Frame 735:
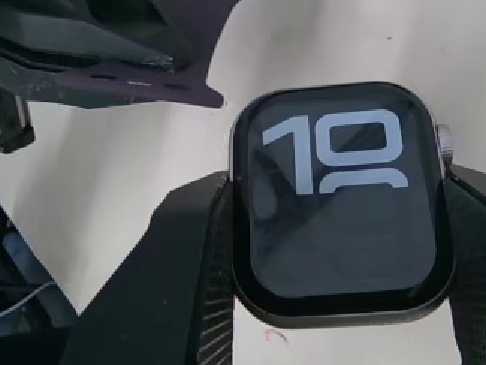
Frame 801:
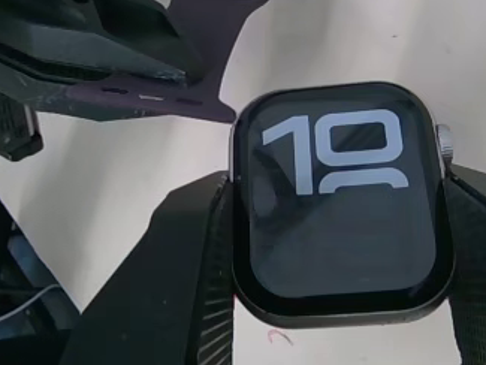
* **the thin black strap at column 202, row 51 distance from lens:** 12 centimetres
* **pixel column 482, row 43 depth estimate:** 15 centimetres
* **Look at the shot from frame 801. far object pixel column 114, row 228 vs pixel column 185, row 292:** pixel column 114, row 228
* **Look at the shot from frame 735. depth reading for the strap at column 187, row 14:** 12 centimetres
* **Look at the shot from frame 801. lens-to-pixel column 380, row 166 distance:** 9 centimetres
